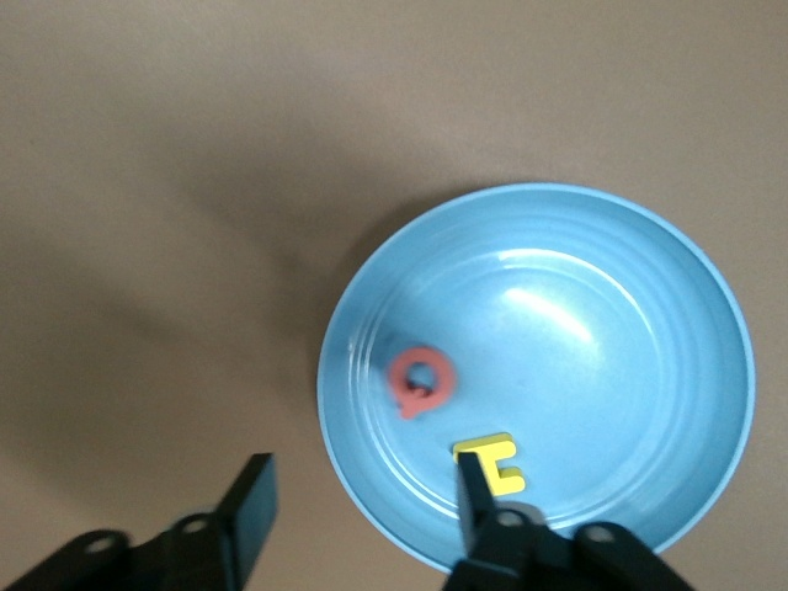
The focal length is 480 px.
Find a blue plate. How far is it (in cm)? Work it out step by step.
Location: (592, 335)
Edges: (317, 391), (751, 353)
Size in pixels = √((751 - 317)² + (391 - 353)²) = 436 px
Real size ≈ 19.6 cm
Distance = focal length · real size / size in pixels = 480 · 19.6 / 436 = 21.6 cm
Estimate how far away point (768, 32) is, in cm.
20.7
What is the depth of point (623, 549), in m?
0.099
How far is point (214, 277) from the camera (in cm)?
24.7
